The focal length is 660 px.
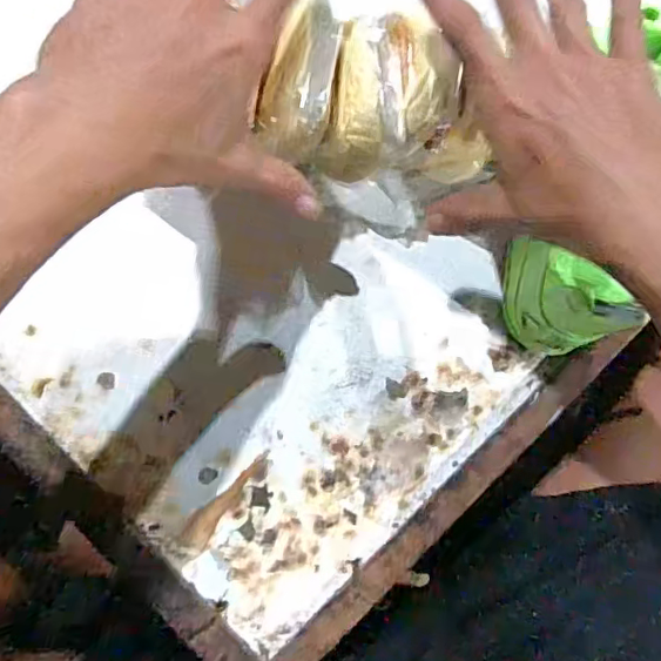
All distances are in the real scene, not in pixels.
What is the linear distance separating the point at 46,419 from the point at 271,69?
0.245 meters

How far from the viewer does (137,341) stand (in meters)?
0.428

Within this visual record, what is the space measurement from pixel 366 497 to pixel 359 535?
0.080 ft

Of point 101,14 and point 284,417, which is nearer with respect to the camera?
point 101,14

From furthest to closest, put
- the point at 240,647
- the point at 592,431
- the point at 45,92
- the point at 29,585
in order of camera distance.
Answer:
the point at 592,431 > the point at 240,647 > the point at 29,585 > the point at 45,92

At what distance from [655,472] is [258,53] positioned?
1.298 feet

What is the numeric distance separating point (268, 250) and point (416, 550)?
215 mm

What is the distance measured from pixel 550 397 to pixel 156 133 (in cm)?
29.9

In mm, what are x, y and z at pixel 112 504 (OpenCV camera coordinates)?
(-127, 101, 424)

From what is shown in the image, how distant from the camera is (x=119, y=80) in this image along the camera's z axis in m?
0.256

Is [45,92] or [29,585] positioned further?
[29,585]

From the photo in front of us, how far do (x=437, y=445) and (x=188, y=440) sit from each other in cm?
15.8

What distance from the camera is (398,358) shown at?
1.435 feet

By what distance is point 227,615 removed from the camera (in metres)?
0.433

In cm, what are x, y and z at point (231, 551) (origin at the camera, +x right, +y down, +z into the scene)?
(-5.8, 13.4, 43.3)

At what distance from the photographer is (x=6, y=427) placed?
412mm

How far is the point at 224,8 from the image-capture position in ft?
0.978

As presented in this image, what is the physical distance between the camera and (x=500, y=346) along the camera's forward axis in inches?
17.32

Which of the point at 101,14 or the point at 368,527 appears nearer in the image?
the point at 101,14

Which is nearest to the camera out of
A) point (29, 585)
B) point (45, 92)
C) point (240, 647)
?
point (45, 92)

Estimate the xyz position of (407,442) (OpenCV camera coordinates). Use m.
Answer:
(0.052, 0.072, 0.438)

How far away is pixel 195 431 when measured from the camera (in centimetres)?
43.2

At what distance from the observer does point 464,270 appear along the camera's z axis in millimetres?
436
